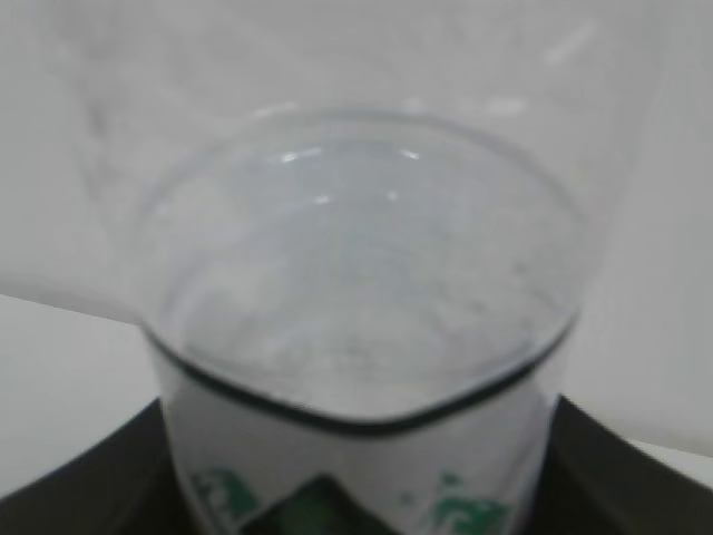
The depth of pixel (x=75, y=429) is twenty-eight centimetres.
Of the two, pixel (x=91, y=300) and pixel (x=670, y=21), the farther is pixel (x=91, y=300).
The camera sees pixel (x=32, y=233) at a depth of thirty-seven centimetres.
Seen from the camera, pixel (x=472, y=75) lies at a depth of twenty-nine centimetres.
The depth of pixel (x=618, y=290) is thirty-one centimetres.
